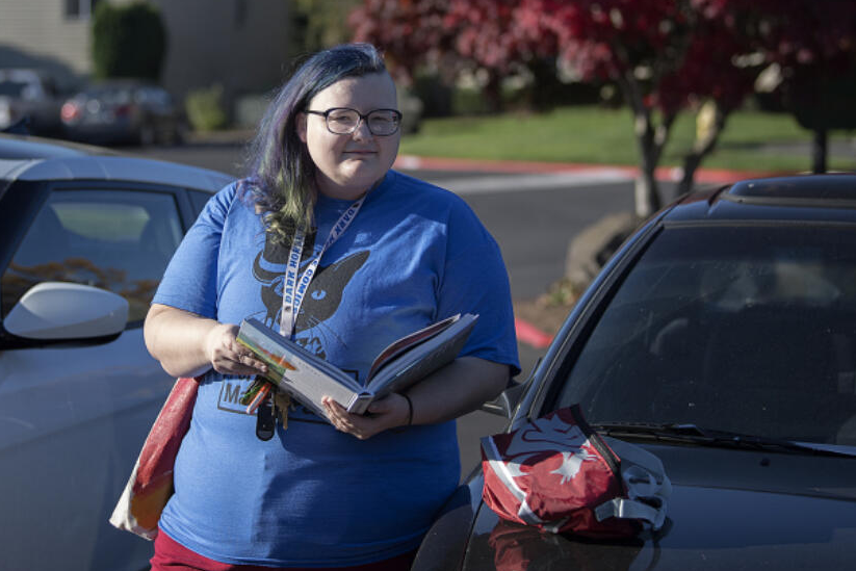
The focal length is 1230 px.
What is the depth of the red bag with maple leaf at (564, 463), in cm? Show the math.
Edges: (483, 481), (670, 481)
Physical span ≈ 37.0 cm
Span in pixels = 670 − 483 = 187 px
Depth = focal length × physical span ÷ span in pixels = 1230 × 37.0 ÷ 187 = 243.4 cm
